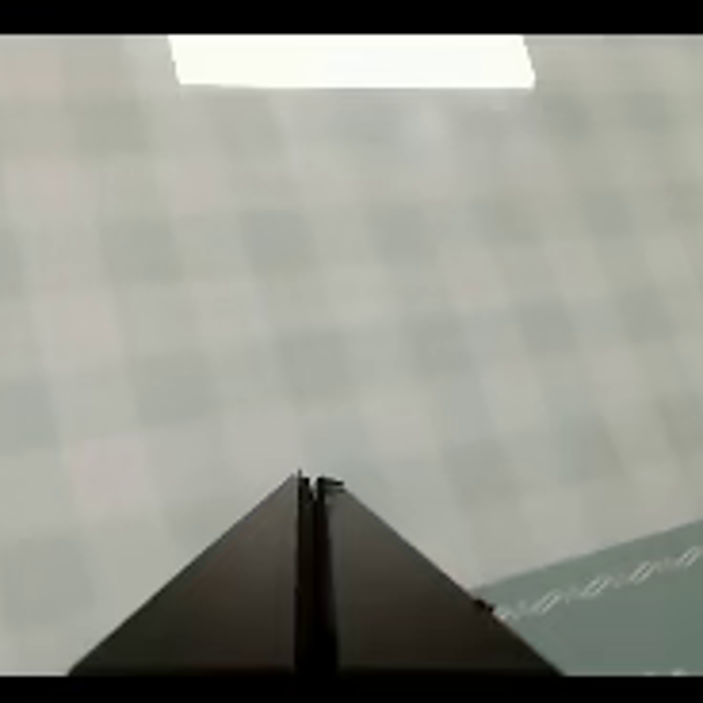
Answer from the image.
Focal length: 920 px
### Of pixel (246, 284) and pixel (636, 303), which lies nearer to the camera?
pixel (246, 284)

### What's the depth to pixel (368, 311)? In millimeters, please.
524

### What's the depth of pixel (364, 192) in this frame? In millimeters, please.
554

